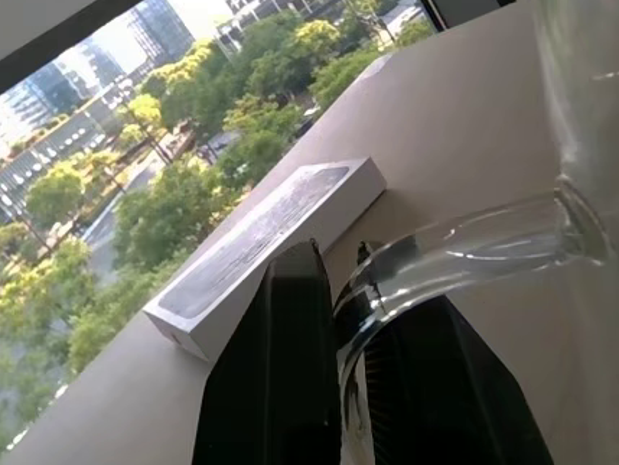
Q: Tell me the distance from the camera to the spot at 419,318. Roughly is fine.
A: roughly 7 cm
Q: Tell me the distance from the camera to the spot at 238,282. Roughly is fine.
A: roughly 36 cm
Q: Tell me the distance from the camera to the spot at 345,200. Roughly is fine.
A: roughly 39 cm
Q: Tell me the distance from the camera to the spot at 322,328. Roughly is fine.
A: roughly 7 cm
